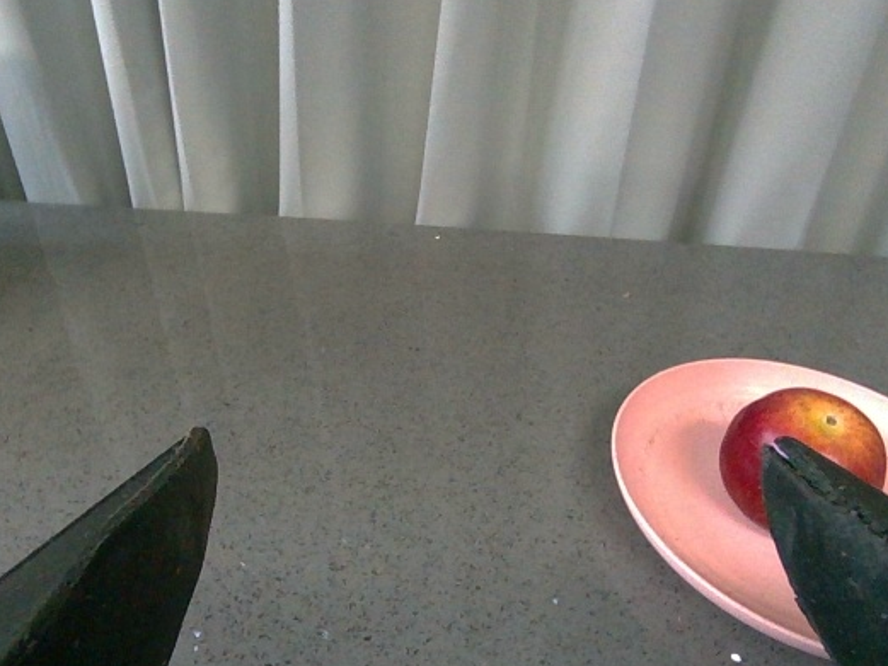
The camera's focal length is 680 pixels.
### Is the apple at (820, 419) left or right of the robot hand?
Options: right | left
right

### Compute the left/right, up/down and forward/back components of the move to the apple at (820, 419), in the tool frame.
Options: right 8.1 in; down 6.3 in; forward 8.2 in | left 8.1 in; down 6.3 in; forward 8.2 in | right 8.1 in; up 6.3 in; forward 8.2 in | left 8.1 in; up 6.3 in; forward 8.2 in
right 8.1 in; down 6.3 in; forward 8.2 in

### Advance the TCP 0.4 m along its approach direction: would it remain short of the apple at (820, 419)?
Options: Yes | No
No

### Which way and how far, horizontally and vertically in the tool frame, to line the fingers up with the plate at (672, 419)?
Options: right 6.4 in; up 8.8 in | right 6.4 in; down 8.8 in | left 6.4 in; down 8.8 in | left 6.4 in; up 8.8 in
right 6.4 in; down 8.8 in

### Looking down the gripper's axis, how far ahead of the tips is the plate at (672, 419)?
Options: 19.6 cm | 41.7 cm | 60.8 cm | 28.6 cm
28.6 cm

